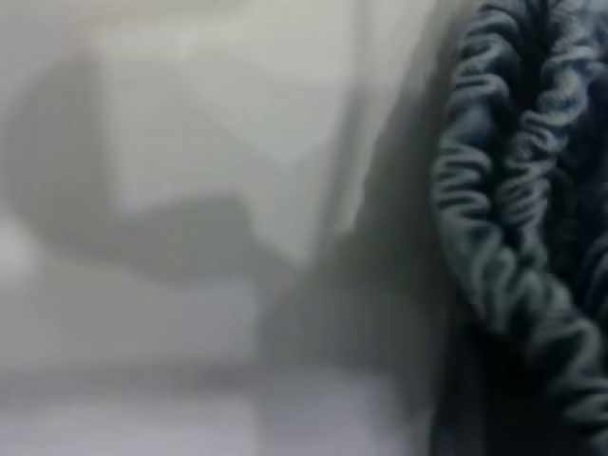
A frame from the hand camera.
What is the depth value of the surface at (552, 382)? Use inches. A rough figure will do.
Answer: 4in
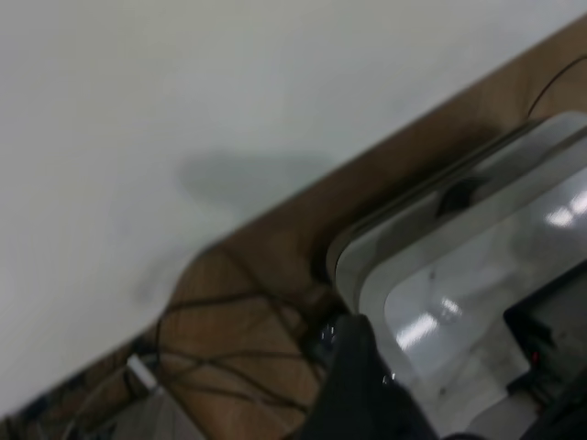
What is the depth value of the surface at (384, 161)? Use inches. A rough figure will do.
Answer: 44in
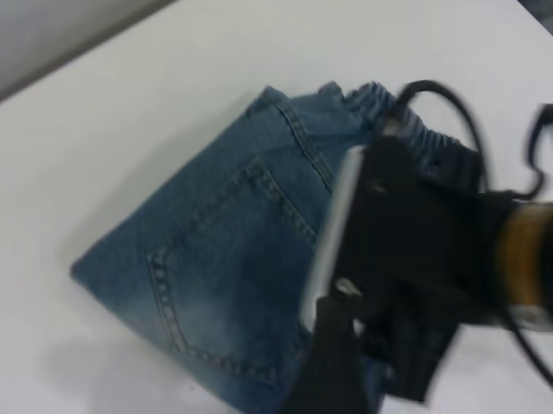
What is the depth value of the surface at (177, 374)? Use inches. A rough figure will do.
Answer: 14in
